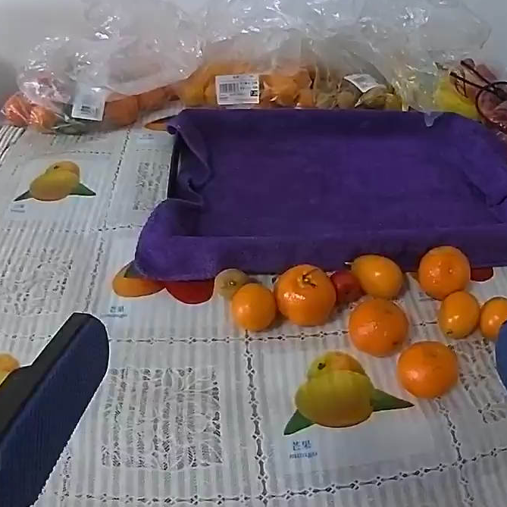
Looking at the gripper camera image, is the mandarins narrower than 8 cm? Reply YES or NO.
YES

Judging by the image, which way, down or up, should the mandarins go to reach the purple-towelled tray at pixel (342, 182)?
up

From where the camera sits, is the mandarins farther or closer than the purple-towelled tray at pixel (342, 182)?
closer

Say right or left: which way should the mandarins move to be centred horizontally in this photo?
left

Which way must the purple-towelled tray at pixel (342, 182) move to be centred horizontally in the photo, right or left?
left

